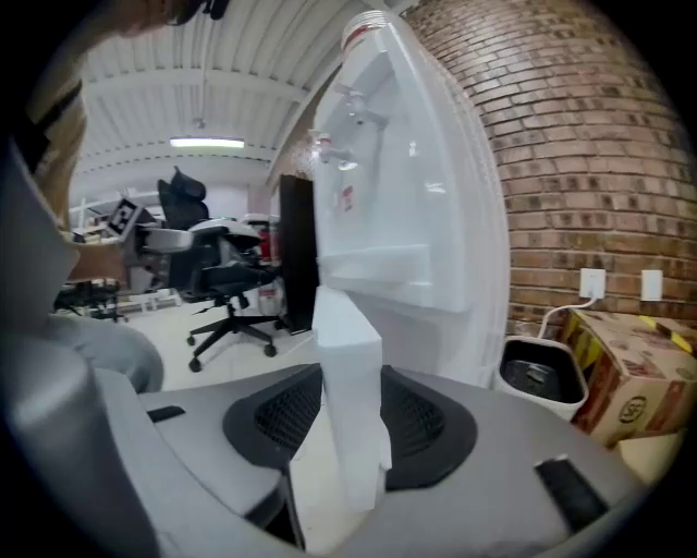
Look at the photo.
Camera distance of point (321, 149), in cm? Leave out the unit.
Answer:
25.4
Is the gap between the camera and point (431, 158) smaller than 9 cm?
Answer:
no
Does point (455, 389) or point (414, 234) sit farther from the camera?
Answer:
point (414, 234)
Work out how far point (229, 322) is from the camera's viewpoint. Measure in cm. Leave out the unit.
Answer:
86.4
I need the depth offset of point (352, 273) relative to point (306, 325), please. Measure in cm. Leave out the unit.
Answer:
-87.1
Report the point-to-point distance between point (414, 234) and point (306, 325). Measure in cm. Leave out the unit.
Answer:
106.1
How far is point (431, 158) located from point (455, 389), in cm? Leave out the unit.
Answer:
17.7
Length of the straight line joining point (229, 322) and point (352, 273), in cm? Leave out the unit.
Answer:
102.3
